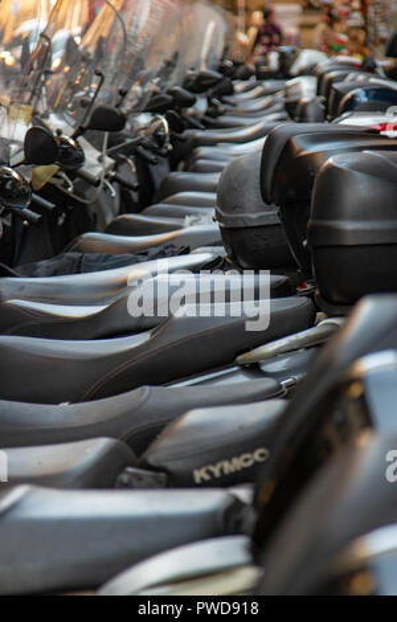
1. Out of the black scooter seat seen at (147, 241) and the scooter top case seen at (250, 219), which one is the farther away?
The farther one is the black scooter seat.
2. Am I right that the spot at pixel (222, 397) is closer to the camera than the side mirror seen at (106, 119), or not?
Yep
3. Is the spot at pixel (163, 406) out past 1.3m from the camera?
Yep
4. Please give distance of the scooter top case seen at (250, 219) from the side mirror seen at (106, 119). Report lengths in m.
My estimate is 1.21m.
